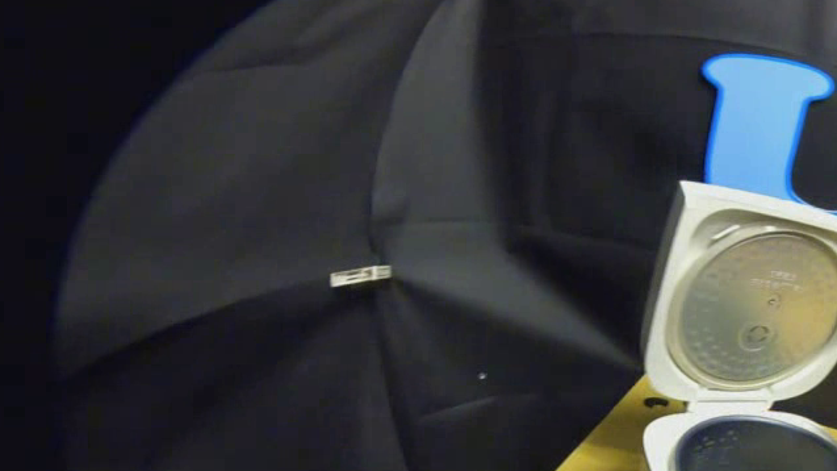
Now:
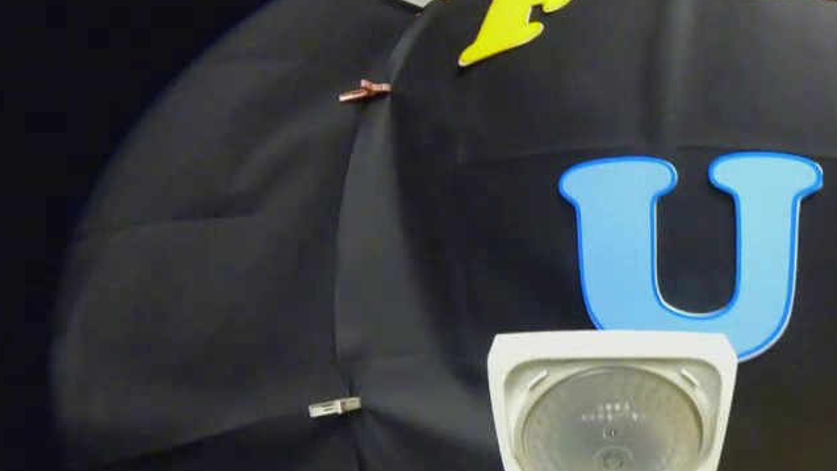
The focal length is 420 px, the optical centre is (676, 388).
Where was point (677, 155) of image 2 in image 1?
[835, 72]
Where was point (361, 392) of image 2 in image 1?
[393, 260]
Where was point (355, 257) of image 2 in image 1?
[418, 110]
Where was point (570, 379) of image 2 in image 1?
[757, 238]
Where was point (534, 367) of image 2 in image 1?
[726, 219]
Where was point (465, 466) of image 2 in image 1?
[497, 351]
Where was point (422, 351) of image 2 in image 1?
[477, 220]
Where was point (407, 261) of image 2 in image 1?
[480, 120]
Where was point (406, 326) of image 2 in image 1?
[464, 191]
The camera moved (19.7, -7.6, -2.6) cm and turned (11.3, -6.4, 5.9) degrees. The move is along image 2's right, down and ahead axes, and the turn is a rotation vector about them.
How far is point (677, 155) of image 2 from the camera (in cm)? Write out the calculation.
In image 1: (835, 72)
Lens distortion: too large to triangulate
Depth by eye ~ 44.2 cm
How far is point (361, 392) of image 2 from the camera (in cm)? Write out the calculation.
In image 1: (393, 260)
Lens distortion: too large to triangulate
Depth by eye ~ 62.4 cm
